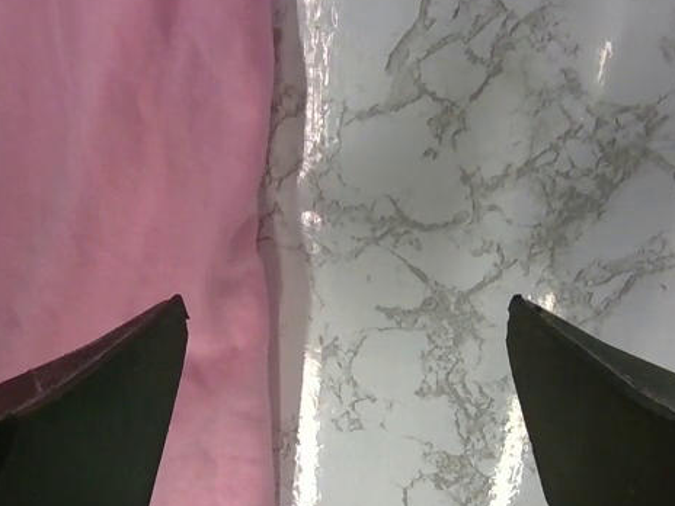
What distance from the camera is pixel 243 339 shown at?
199 mm

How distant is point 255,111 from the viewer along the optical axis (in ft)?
0.556

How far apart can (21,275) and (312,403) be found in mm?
115

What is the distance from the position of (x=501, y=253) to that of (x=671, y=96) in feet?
0.196

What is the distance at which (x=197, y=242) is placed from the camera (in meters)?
0.190

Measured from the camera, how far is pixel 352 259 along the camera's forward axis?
0.599ft

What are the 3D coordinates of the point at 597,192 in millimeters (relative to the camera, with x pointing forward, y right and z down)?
(150, 70, -16)

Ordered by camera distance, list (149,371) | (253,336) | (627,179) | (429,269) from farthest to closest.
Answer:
1. (253,336)
2. (429,269)
3. (627,179)
4. (149,371)

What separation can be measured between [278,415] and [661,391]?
161 millimetres

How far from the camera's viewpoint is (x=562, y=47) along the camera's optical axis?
138 millimetres

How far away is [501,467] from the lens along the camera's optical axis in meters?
0.201

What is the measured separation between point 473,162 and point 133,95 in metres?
0.106

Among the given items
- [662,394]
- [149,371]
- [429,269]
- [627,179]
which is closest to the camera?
[662,394]

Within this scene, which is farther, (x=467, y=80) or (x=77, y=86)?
(x=77, y=86)

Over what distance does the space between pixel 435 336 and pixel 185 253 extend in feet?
0.287

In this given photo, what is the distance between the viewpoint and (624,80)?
137 mm

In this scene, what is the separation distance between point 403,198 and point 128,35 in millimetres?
97

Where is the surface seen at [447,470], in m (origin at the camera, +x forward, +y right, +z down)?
(0.209, 0.040, 0.079)

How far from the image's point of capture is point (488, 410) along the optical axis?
0.630ft

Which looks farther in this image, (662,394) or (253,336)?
(253,336)

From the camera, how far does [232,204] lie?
181 millimetres

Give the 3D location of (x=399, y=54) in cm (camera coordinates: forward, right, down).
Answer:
(15.1, 1.7, -5.3)

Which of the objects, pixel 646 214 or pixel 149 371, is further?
pixel 646 214
